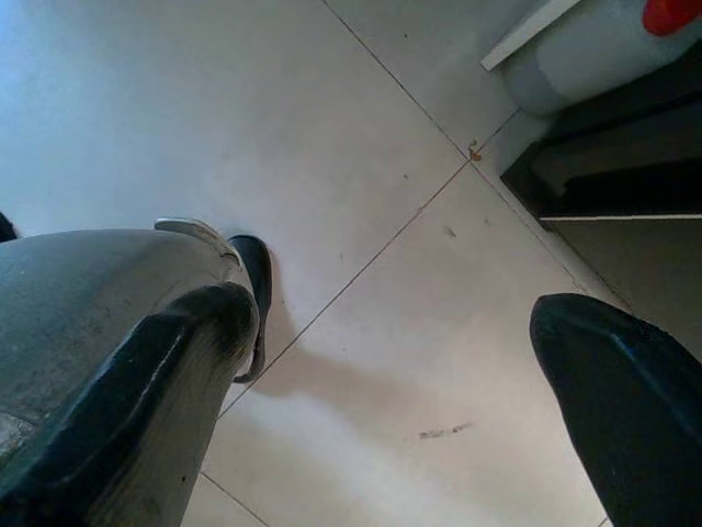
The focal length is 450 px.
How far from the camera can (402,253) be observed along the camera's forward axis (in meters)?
0.643

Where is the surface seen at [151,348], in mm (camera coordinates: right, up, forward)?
(-31, -14, 68)

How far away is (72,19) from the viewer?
1.829 feet

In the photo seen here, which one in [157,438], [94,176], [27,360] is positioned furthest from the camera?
[94,176]

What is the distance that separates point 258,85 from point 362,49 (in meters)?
0.150

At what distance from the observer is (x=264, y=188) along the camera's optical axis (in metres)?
0.605

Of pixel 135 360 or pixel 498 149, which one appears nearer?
pixel 135 360

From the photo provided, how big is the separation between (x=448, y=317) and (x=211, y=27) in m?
0.516

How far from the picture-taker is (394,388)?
66.8 cm

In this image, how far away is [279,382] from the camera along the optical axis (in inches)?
24.97

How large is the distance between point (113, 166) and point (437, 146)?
0.439 metres

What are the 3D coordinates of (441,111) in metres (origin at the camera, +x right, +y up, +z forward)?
(0.128, 0.210, 0.629)

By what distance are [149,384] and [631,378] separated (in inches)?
2.83

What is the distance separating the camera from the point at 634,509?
72 millimetres

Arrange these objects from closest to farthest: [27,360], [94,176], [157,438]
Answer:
[157,438]
[27,360]
[94,176]

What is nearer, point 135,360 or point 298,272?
point 135,360

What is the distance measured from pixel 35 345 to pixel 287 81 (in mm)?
560

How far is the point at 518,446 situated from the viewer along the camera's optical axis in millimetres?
716

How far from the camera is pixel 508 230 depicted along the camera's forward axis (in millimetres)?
662

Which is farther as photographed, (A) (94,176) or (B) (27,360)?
(A) (94,176)

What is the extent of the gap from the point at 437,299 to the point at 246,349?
1.867ft

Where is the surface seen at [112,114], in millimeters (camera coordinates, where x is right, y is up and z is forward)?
(-309, 187, 571)

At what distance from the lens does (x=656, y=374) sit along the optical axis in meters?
0.065
